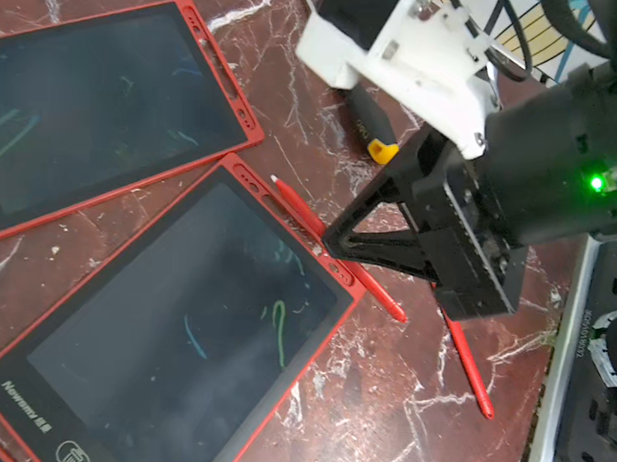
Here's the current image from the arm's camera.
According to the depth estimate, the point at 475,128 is 0.19 m from the camera.
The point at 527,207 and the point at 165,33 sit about 0.31 m from each other.
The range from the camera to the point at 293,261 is 0.32 m.
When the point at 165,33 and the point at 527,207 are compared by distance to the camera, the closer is the point at 527,207.
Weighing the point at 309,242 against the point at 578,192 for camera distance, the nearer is the point at 578,192.
